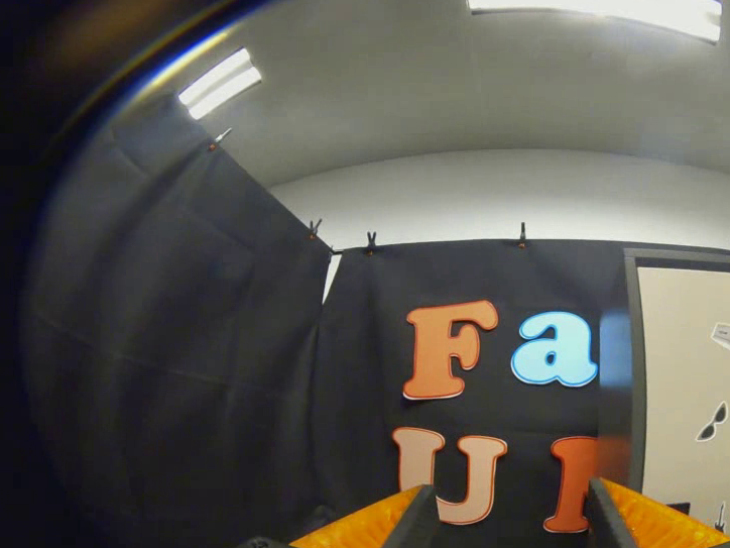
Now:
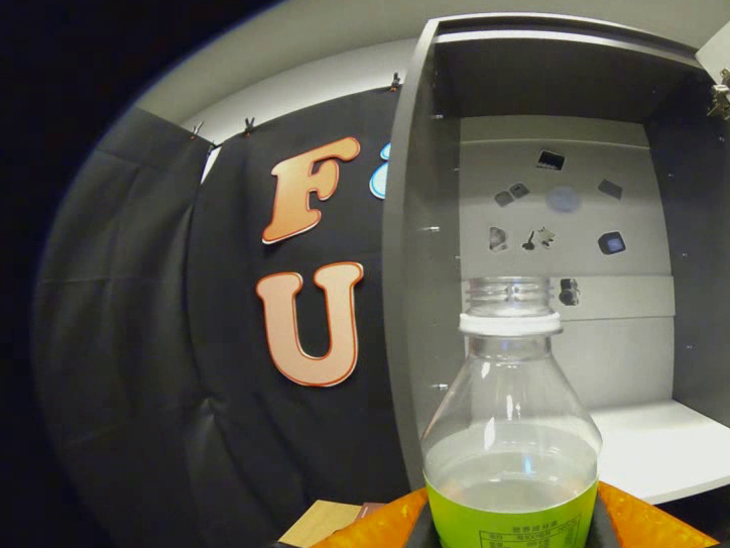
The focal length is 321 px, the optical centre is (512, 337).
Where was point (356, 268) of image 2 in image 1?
[501, 445]
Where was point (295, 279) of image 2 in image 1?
[437, 439]
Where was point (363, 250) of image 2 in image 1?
[508, 428]
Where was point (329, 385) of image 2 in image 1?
[458, 523]
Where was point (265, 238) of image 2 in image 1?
[406, 392]
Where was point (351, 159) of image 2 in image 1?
[490, 330]
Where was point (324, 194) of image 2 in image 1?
[466, 363]
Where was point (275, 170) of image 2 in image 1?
[411, 316]
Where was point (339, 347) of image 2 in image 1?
[474, 500]
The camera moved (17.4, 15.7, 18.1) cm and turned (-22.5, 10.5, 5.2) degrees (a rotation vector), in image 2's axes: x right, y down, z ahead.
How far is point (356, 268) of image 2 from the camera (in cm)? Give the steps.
Match in image 1: (501, 445)
Lens distortion: too large to triangulate
Depth ≈ 60.5 cm
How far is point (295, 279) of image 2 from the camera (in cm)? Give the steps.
Match in image 1: (437, 439)
Lens distortion: too large to triangulate
Depth ≈ 60.2 cm
